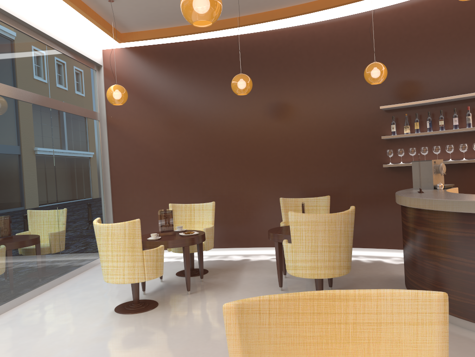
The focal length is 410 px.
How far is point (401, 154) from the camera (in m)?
6.05
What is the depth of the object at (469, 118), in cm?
552.9
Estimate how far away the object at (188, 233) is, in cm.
523.4
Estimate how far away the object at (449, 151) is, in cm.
570.7
